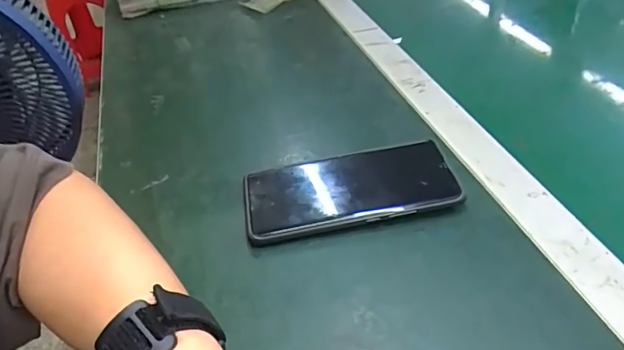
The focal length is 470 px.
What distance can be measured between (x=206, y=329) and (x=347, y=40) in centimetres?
42.6

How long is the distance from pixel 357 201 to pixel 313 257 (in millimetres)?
54

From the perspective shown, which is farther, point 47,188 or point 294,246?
point 294,246

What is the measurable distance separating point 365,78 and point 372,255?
23.6 centimetres

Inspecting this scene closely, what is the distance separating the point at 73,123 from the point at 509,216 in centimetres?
46.0

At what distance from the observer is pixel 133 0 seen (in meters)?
0.642

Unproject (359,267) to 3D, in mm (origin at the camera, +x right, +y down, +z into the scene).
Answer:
(32, 63, 322)

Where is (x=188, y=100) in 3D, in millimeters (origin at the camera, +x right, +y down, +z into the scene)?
(-132, -80, 501)

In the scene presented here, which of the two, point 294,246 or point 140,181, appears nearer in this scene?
point 294,246

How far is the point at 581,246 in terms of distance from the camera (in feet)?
1.045

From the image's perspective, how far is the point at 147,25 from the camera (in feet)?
2.153

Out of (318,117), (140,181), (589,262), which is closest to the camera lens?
(589,262)

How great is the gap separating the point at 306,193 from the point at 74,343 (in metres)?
0.181

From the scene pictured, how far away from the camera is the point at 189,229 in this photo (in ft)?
1.157

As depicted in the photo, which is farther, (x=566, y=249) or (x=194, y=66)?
(x=194, y=66)

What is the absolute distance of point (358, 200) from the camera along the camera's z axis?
0.349 m

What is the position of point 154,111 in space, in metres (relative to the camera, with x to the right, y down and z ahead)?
(-0.165, -0.066, 0.492)

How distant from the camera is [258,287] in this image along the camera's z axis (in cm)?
31.4

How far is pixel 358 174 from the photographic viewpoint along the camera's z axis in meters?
0.373

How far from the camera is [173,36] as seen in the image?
24.10 inches

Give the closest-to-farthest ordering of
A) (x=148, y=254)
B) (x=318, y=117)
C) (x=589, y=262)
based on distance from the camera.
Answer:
(x=148, y=254) → (x=589, y=262) → (x=318, y=117)

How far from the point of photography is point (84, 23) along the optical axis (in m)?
1.694

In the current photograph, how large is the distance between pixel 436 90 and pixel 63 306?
0.376 metres
